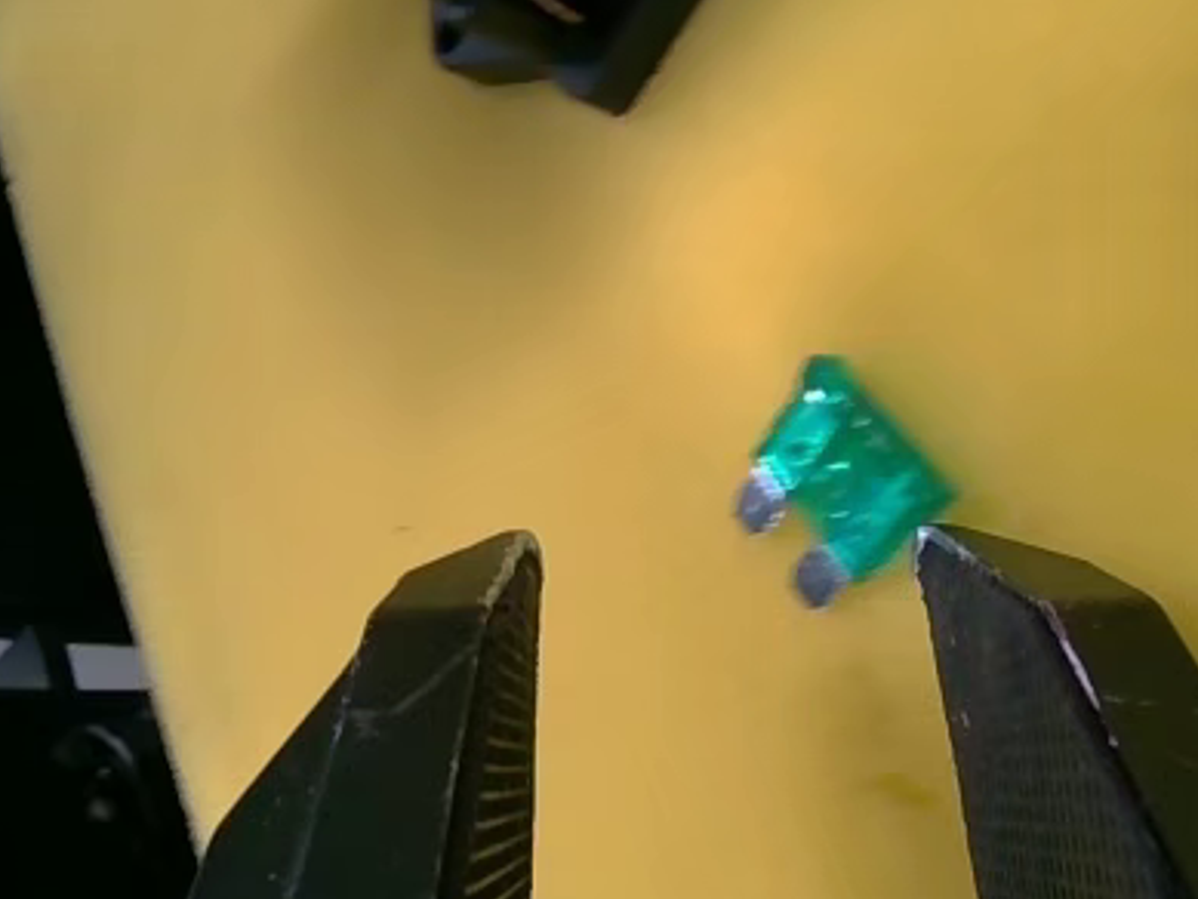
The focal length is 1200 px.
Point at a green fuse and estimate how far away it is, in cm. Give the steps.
Location: (833, 460)
Edges: (773, 424), (891, 559)
Size in the image = √((891 − 773)² + (559 − 424)²) = 179 px
Physical size ≈ 1.8 cm
Depth = focal length × physical size ÷ size in the image = 1200 × 1.8 ÷ 179 = 12.1 cm
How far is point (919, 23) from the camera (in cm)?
11.6
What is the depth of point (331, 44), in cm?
17.7
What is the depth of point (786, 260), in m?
0.123
